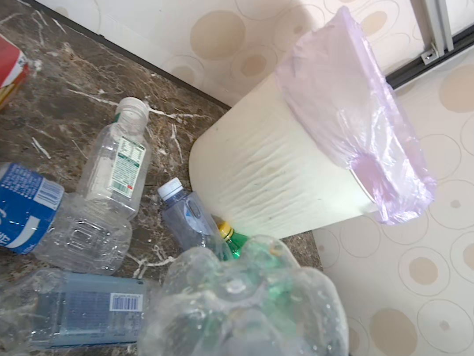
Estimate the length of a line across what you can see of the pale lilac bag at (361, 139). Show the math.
True size ≈ 25.5 cm
Opposite edges: (307, 33), (404, 222)
Size in pixels = √((404 − 307)² + (222 − 33)²) = 212 px
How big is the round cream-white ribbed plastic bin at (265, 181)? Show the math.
True size ≈ 21.0 cm
Opposite edges: (221, 118), (311, 229)
Size in pixels = √((311 − 221)² + (229 − 118)²) = 143 px
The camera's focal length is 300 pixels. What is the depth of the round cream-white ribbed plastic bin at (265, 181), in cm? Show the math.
Distance from the camera = focal length × true size / size in pixels = 300 × 21.0 / 143 = 44.1 cm
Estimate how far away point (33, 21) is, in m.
0.373
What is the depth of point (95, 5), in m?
0.445
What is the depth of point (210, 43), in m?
0.560
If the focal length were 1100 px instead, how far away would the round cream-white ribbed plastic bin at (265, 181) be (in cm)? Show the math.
Distance from the camera = focal length × true size / size in pixels = 1100 × 21.0 / 143 = 161.5 cm
